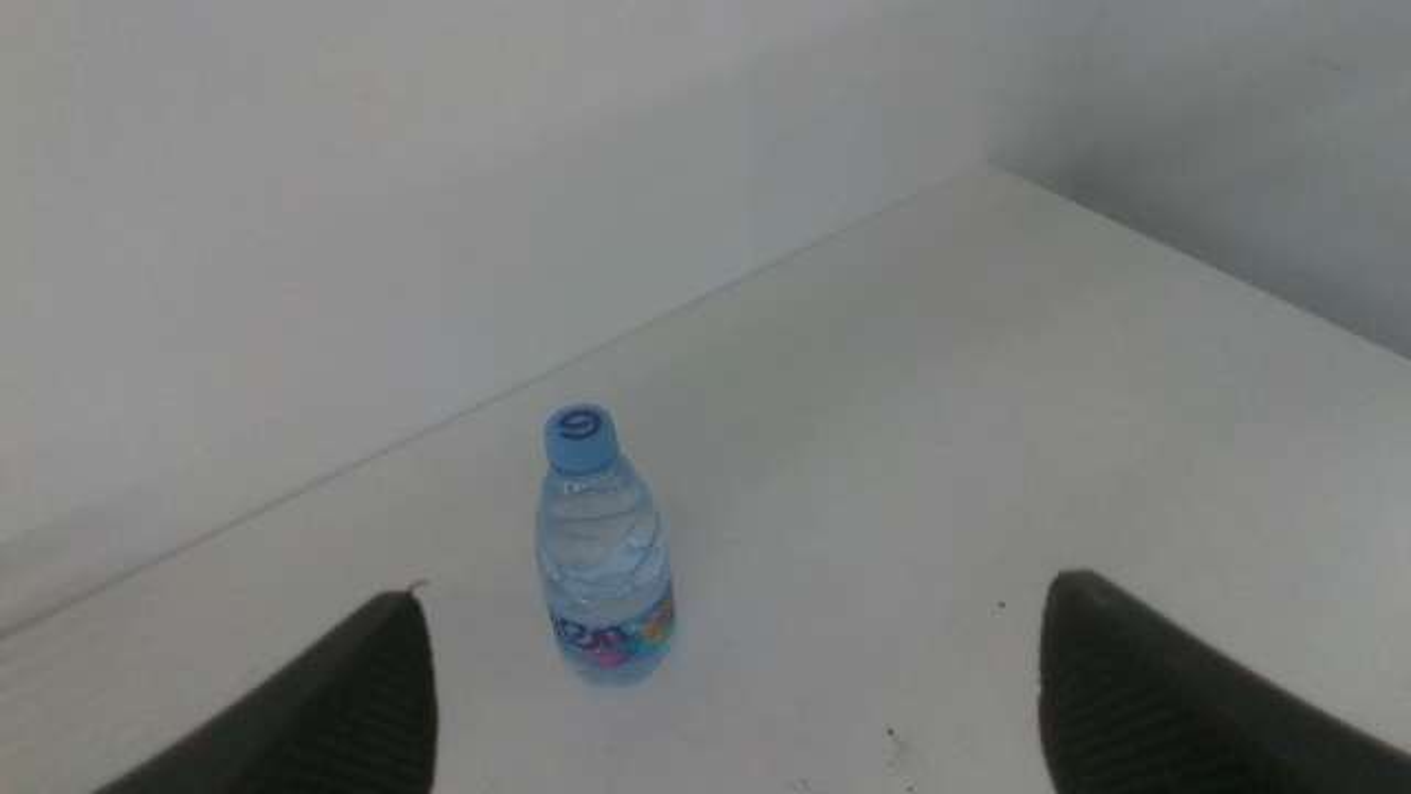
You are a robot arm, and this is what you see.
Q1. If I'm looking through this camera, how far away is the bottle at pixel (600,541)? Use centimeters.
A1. 46 cm, roughly.

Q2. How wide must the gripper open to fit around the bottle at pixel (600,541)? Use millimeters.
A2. Somewhere near 61 mm.

